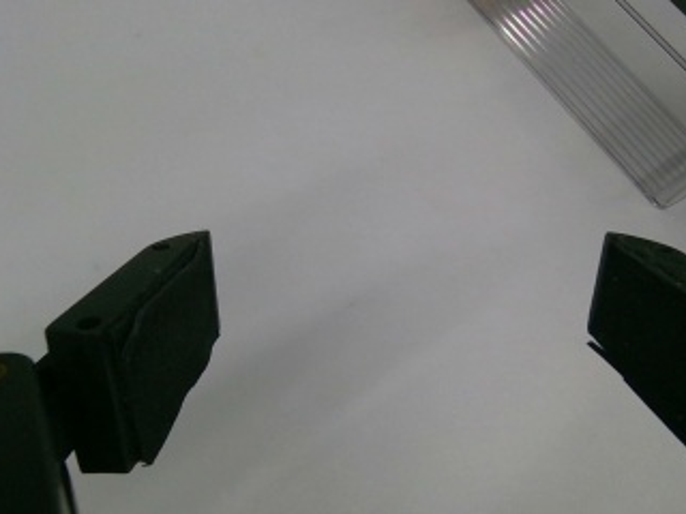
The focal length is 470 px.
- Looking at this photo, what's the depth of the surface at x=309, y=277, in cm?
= 22.5
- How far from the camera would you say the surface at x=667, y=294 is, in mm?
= 76
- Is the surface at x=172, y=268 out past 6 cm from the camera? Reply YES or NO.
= YES
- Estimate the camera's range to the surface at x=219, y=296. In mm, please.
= 211
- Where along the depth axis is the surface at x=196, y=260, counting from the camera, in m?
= 0.089
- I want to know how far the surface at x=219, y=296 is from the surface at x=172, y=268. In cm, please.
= 13.2
